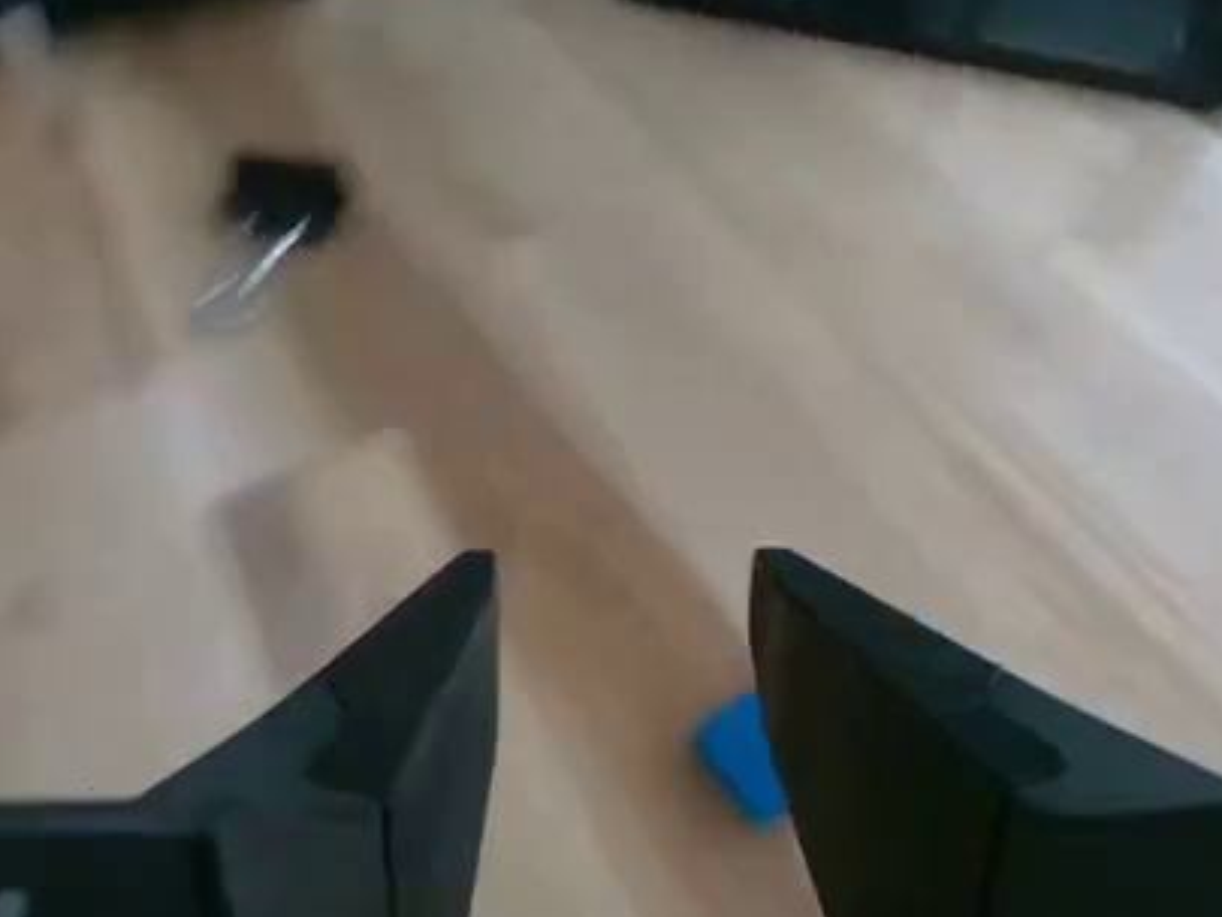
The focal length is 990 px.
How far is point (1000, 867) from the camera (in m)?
0.059
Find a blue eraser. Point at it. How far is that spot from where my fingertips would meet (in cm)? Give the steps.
Where the fingertips would meet: pixel (644, 583), depth ≈ 10.9 cm
Blue eraser: pixel (737, 758), depth ≈ 16.9 cm
Ahead = object depth - fingertip depth = 16.9 - 10.9 = 6.0 cm
Right of the fingertips ≈ 2.2 cm
Down from the fingertips ≈ 4.1 cm
Straight-line distance = √(ahead² + right² + down²) = √(6.0² + 2.2² + 4.1²) = 7.6 cm
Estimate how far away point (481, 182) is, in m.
0.279
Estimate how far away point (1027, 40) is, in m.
0.310
